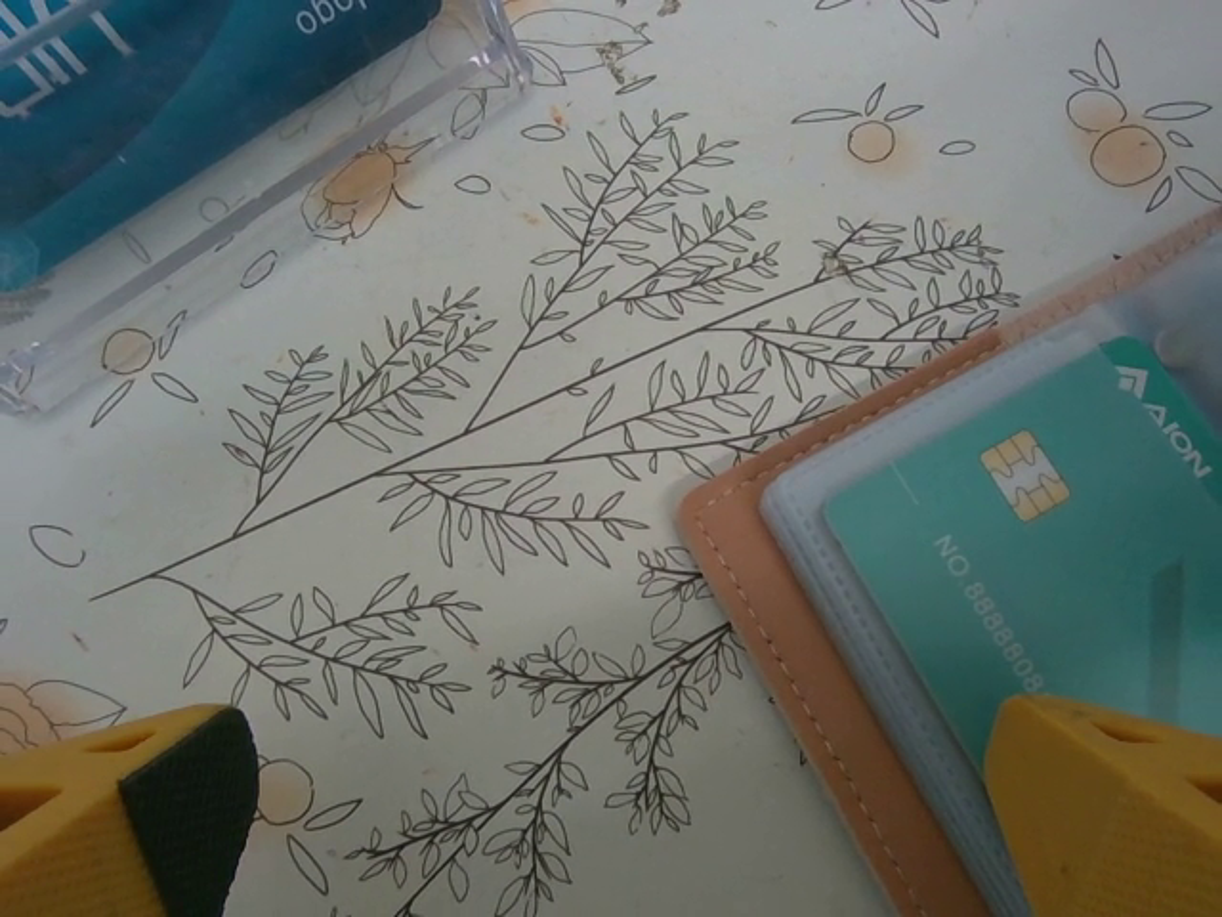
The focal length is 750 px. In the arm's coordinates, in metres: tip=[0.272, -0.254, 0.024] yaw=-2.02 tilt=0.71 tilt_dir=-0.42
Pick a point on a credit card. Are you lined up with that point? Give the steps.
Credit card: pixel (1089, 554)
Going straight down, the gripper lands at: (621, 727)
Gap right in the image ≈ 0.065 m
Gap up in the image ≈ 0.022 m
Image right, in the arm's axes = (cos(yaw), sin(yaw)) = (cos(-2.02), sin(-2.02)) = (-0.434, -0.901)
Image up, in the arm's axes = (-sin(yaw), cos(yaw)) = (0.901, -0.434)
Move = gap right × image right + gap up × image up = 0.065 × (-0.434, -0.901) + 0.022 × (0.901, -0.434) = (-0.008, -0.068) m
Target = tip + move = (0.272, -0.254) + (-0.008, -0.068) = (0.264, -0.322) m
Length of the move = √((-0.008)² + (-0.068)²) = 0.068 m
Lined up (within 0.02 m)? 0.068 ≥ 0.02, so no
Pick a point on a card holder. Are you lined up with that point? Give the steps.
Card holder: pixel (764, 631)
Going straight down, the gripper lands at: (621, 727)
Gap right in the image ≈ 0.021 m
Gap up in the image ≈ 0.014 m
Image right, in the arm's axes = (cos(yaw), sin(yaw)) = (cos(-2.02), sin(-2.02)) = (-0.434, -0.901)
Image up, in the arm's axes = (-sin(yaw), cos(yaw)) = (0.901, -0.434)
Move = gap right × image right + gap up × image up = 0.021 × (-0.434, -0.901) + 0.014 × (0.901, -0.434) = (0.003, -0.025) m
Target = tip + move = (0.272, -0.254) + (0.003, -0.025) = (0.275, -0.279) m
Length of the move = √(0.003² + (-0.025)²) = 0.025 m
Lined up (within 0.02 m)? 0.025 ≥ 0.02, so no
